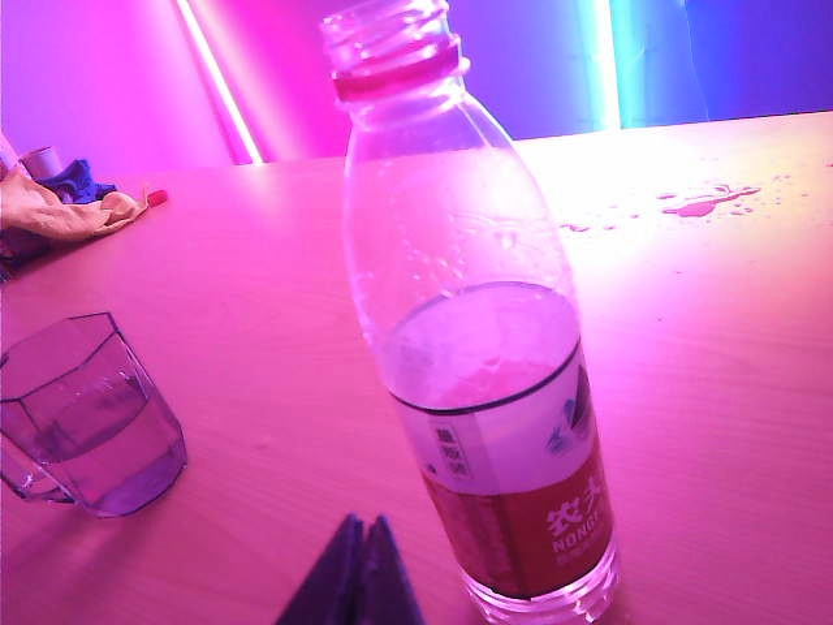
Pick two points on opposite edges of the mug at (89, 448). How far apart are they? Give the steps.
Actual size ≈ 12.0 cm
Edges: (21, 340), (129, 512)
Size in the image = √((129 - 21)² + (512 - 340)²) = 203 px
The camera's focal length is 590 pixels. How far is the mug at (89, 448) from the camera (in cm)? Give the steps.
Depth = focal length × actual size / size in the image = 590 × 12.0 / 203 = 34.9 cm
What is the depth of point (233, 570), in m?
0.30
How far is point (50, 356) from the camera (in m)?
0.35
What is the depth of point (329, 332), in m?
0.47
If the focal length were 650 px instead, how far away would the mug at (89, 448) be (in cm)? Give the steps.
Depth = focal length × actual size / size in the image = 650 × 12.0 / 203 = 38.4 cm
